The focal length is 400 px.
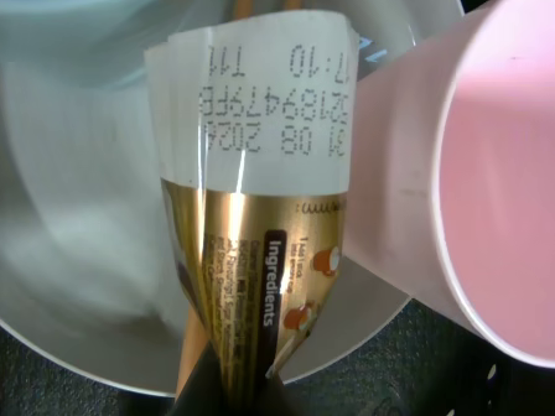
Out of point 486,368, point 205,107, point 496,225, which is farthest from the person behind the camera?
point 486,368

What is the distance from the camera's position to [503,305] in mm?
105

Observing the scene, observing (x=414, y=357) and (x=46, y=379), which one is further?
(x=414, y=357)

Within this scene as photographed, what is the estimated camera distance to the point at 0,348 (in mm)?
125

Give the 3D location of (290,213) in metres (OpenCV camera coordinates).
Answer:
(0.002, 0.001, 0.071)

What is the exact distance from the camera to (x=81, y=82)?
128 millimetres

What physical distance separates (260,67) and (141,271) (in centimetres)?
9.6

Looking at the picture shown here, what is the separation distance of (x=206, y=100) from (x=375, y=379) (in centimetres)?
15.2

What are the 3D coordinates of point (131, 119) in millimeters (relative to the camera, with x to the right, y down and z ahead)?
(-51, -31, 135)

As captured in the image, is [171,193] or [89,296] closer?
[171,193]

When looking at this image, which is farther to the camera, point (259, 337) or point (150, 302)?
point (150, 302)

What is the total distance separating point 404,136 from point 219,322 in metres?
0.05

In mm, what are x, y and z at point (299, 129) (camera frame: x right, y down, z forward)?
(3, -13, 69)

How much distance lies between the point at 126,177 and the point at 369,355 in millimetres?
124

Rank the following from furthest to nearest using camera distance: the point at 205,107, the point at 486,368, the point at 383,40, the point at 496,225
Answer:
the point at 486,368 → the point at 383,40 → the point at 496,225 → the point at 205,107

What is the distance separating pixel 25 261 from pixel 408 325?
154mm

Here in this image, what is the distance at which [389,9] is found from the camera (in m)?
0.16

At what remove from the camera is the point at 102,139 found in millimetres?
132

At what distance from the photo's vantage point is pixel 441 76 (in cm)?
7.3

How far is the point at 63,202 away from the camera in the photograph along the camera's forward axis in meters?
0.13

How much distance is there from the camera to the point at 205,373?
0.07m

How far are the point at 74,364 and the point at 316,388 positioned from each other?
0.10m

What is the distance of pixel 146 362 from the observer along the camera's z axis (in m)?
0.13
